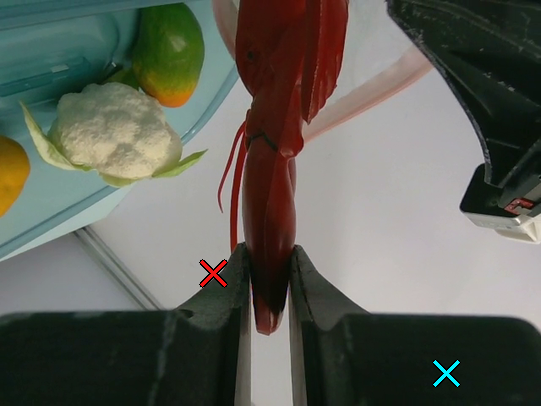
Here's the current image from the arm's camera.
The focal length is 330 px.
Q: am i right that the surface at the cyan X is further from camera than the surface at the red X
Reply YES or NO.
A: NO
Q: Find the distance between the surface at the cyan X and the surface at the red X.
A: 72.4 centimetres
